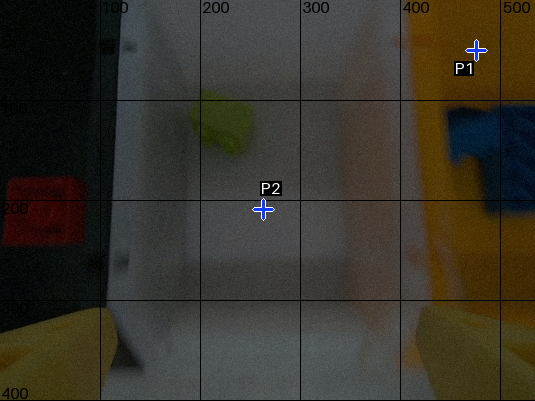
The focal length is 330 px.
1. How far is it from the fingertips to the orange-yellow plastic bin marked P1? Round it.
~20 centimeters
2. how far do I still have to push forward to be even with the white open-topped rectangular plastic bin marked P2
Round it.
~11 centimeters
